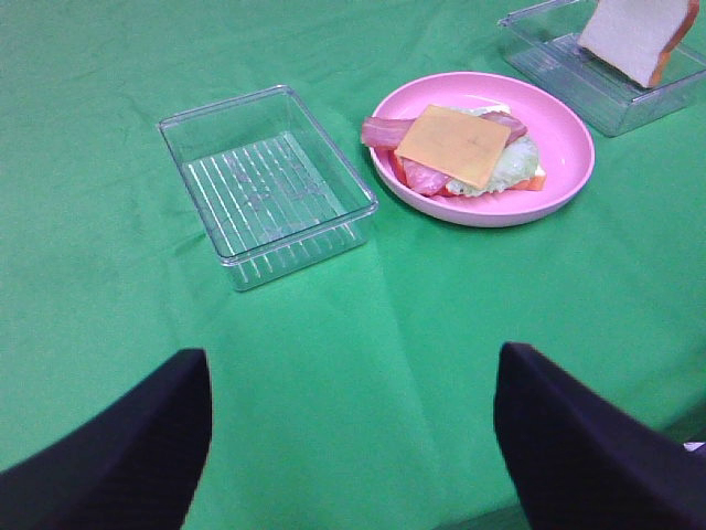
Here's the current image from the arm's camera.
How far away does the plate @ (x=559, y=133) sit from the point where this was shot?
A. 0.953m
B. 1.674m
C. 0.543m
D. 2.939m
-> C. 0.543m
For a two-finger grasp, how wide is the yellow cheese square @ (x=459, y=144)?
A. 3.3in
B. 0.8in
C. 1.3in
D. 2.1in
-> A. 3.3in
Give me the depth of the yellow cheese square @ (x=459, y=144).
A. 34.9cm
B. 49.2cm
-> B. 49.2cm
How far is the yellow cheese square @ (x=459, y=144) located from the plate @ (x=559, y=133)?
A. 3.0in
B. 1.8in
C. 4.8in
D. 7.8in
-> C. 4.8in
